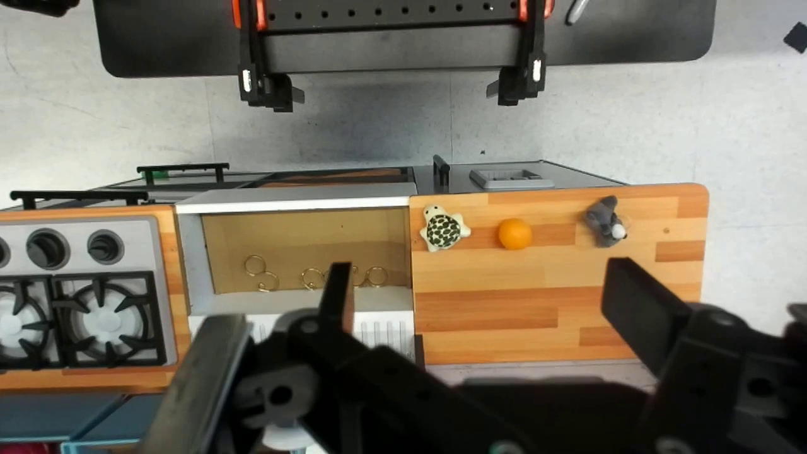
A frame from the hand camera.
Width-wise, the orange ball comes in at 4.5 centimetres.
The estimated depth of the stove from the camera is 65.8 centimetres.
The distance between the lens and the grey plush is 59.6 centimetres.
